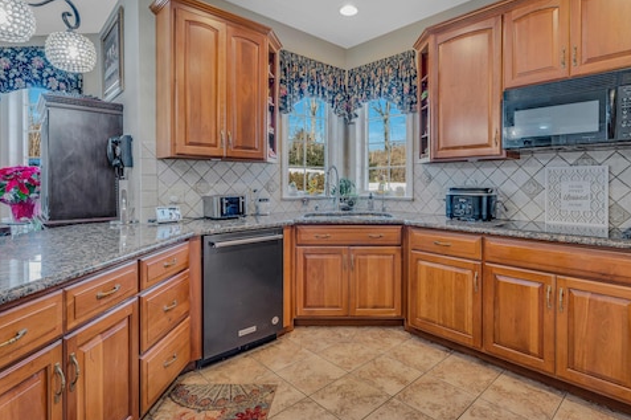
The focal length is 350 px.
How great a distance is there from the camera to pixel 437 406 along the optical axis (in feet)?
6.32

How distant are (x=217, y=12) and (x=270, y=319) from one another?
2313mm

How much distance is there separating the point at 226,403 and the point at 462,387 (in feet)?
4.49

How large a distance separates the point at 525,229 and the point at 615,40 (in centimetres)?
122

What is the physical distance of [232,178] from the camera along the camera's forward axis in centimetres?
313

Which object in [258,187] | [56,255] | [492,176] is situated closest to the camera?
[56,255]

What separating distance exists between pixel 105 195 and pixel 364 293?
85.2 inches

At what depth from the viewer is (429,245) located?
103 inches

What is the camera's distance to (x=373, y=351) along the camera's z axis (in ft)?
8.41

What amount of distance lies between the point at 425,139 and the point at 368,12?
1.28 metres

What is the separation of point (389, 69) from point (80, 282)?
10.2 ft

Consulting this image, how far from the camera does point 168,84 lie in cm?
250

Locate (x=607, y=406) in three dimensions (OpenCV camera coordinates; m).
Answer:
(1.60, 1.07, 1.86)

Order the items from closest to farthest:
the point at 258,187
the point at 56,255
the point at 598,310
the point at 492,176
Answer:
the point at 56,255, the point at 598,310, the point at 492,176, the point at 258,187

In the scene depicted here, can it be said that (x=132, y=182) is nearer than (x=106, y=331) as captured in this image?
No

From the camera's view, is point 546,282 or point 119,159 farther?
point 119,159

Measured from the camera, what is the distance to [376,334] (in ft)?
9.33

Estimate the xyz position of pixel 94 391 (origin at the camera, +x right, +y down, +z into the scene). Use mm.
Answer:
(-857, 705, 1461)

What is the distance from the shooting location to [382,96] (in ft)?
11.5

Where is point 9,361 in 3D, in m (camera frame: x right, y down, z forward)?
(-0.88, 0.43, 1.10)

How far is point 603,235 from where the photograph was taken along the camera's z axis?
6.19ft

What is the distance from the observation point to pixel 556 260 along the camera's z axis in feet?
6.45

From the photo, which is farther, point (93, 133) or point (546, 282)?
point (93, 133)
